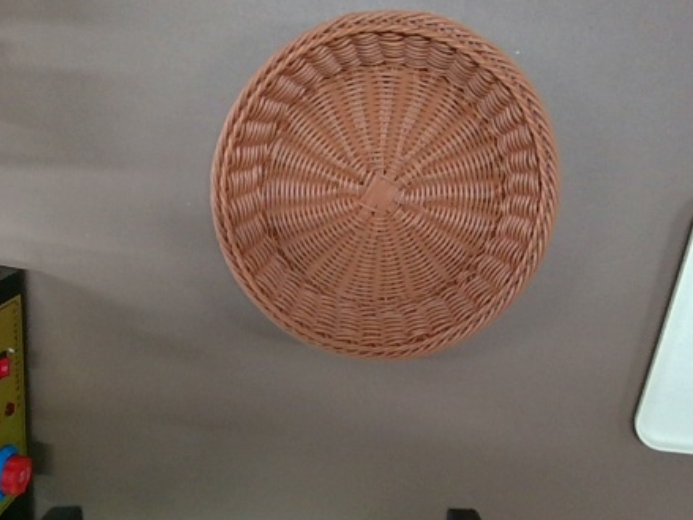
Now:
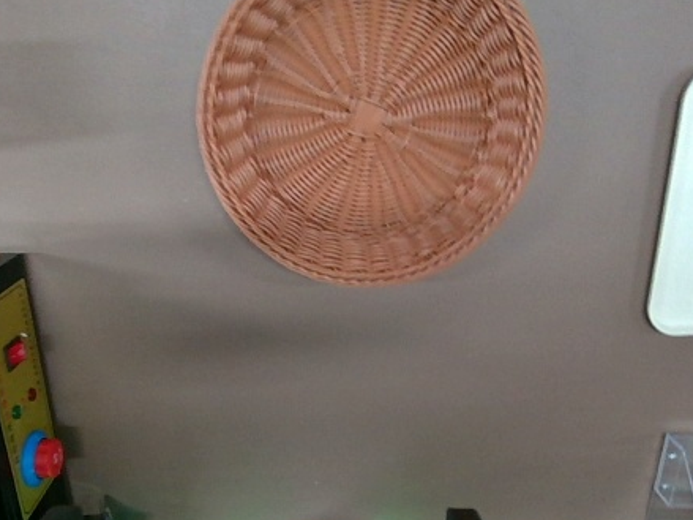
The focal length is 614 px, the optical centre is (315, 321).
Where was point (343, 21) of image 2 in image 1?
[369, 97]
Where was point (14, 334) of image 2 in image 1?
[1, 349]
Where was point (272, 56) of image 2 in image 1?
[295, 120]
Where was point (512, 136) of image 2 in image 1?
[520, 233]
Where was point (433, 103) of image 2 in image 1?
[447, 189]
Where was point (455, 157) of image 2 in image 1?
[462, 243]
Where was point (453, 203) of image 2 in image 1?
[454, 288]
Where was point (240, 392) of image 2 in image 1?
[217, 437]
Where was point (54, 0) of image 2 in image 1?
[92, 35]
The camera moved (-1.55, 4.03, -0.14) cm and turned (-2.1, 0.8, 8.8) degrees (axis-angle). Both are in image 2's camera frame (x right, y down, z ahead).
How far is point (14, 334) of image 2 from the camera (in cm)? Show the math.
In image 1: (1, 349)
Lens distortion: small
Corrected for the turn = (1, 349) rotated by (2.1, -0.8, -8.8) degrees = (-3, 375)
Shift in y = 375 - 334 = 41 px
Pixels from centre = 375 - 321 = 54 px
Depth = (focal length · move down - pixels from centre · move ahead) / shift = (614 · 4.03 - 54 · (-0.14)) / 41 = (2474.42 - (-7.56)) / 41 = 2481.98 / 41 = 60.5 cm
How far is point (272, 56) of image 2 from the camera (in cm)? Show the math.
In image 1: (295, 120)
Lens distortion: small
Corrected for the turn = (295, 120) rotated by (2.1, -0.8, -8.8) degrees = (253, 101)
Shift in y = 101 - 56 = 45 px
Pixels from centre = 101 - 321 = -220 px
Depth = (focal length · move down - pixels from centre · move ahead) / shift = (614 · 4.03 - (-220) · (-0.14)) / 45 = (2474.42 - 30.8) / 45 = 2443.62 / 45 = 54.3 cm
